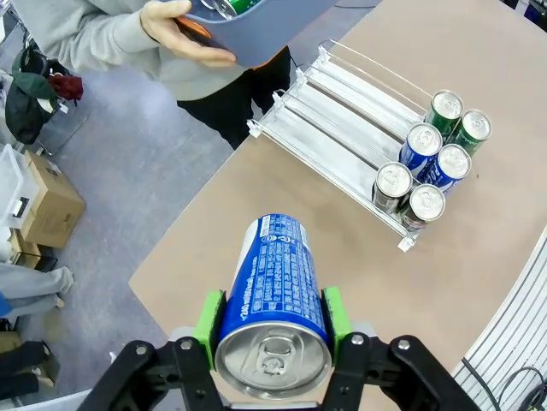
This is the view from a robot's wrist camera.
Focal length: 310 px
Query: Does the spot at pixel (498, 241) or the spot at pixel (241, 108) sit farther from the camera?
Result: spot at pixel (241, 108)
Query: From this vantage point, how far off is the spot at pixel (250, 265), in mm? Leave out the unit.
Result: 151
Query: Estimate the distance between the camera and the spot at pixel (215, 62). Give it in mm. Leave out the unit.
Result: 366
